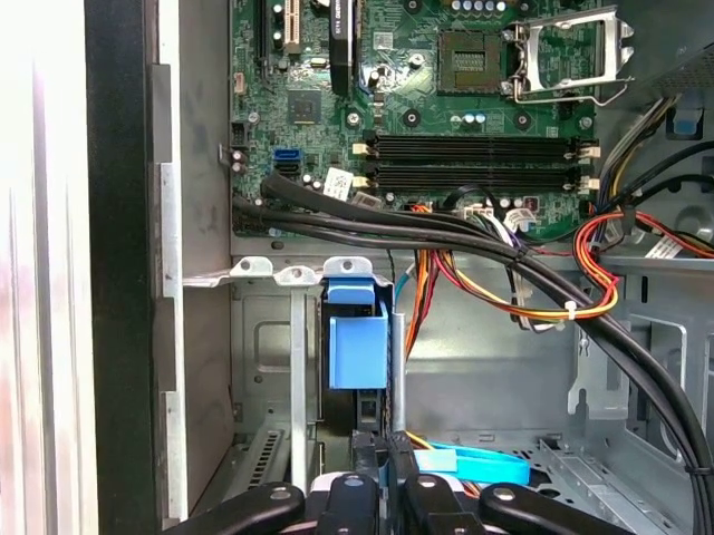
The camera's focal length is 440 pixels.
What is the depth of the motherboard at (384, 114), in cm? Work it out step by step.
Actual size ≈ 24.2 cm
Edges: (232, 111), (593, 119)
Size in pixels = √((593 - 232)² + (119 - 111)²) = 361 px
Depth = focal length · actual size / size in pixels = 440 · 24.2 / 361 = 29.5 cm
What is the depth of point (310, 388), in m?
0.163
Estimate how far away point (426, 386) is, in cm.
32.1
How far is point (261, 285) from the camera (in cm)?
31.1
